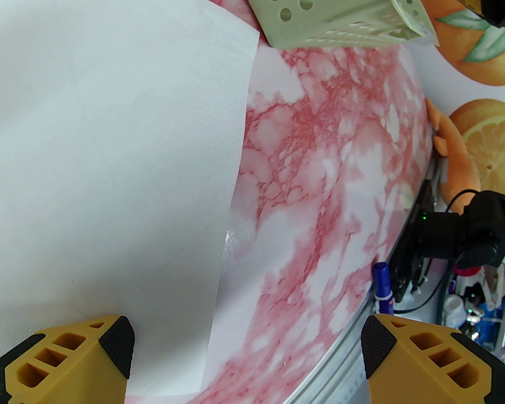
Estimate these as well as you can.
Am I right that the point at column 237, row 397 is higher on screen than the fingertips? No
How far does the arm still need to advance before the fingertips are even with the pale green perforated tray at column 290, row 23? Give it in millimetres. Approx. 80 mm
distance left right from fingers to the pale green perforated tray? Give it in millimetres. Right: 31 mm
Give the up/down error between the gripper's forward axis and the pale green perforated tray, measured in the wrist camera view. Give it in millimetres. Up: 114 mm
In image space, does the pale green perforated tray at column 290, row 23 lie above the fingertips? Yes
